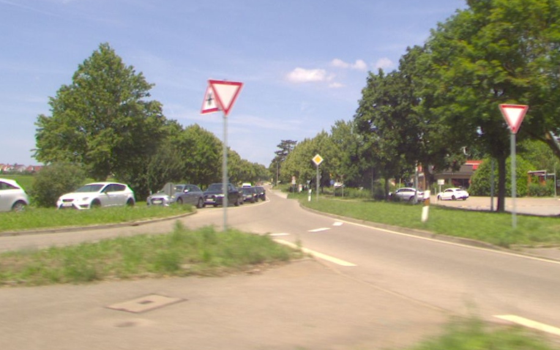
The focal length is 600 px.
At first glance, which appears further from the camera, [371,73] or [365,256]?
[371,73]

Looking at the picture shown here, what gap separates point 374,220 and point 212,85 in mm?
9878

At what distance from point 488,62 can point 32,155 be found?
104 feet

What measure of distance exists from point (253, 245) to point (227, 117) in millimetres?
3815

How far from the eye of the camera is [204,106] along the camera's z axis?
13.5m

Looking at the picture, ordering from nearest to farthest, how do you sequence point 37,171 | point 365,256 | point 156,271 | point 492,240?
1. point 156,271
2. point 365,256
3. point 492,240
4. point 37,171

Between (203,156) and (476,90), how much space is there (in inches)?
2201

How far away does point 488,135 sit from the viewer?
30651mm

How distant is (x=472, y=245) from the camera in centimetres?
1475

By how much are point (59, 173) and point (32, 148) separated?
5.27m

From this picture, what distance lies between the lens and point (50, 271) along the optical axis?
8.38 meters

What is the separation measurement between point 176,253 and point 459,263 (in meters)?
5.26

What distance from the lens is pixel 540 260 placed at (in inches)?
477

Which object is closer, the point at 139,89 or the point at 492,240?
the point at 492,240

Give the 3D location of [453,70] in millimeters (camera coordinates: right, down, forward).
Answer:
(7410, -4293, 25016)

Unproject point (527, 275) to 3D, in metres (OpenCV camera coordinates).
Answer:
(4.10, 1.60, 9.68)

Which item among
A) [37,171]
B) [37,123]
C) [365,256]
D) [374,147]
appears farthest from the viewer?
[374,147]

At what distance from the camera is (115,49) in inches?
1717

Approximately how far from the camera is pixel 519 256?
505 inches

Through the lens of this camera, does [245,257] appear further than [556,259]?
No

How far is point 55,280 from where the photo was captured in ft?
27.1

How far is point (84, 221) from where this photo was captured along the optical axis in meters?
19.2

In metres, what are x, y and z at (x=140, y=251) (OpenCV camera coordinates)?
(-2.08, 1.11, 9.28)
